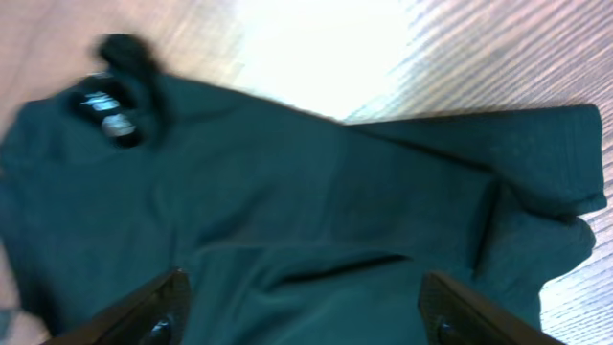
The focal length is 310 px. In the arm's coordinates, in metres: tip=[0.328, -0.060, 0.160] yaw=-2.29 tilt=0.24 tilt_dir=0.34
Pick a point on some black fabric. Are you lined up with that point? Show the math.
Black fabric: pixel (305, 210)
Spot straight below the gripper: (348, 153)
Offset right in the picture ≈ -0.035 m
Offset up in the picture ≈ -0.054 m
Picture right, in the arm's axes = (cos(yaw), sin(yaw)) = (cos(-2.29), sin(-2.29)) = (-0.659, -0.752)
Picture up, in the arm's axes = (-sin(yaw), cos(yaw)) = (0.752, -0.659)
Move = offset right * picture right + offset up * picture up = -0.035 * (-0.659, -0.752) + (-0.054) * (0.752, -0.659) = (-0.018, 0.062) m
New position = tip + move = (0.328, -0.060) + (-0.018, 0.062) = (0.310, 0.002) m
Distance to move = sqrt((-0.018)^2 + 0.062^2) = 0.065 m
Lined up (within 0.02 m)? 0.065 >= 0.02, so no
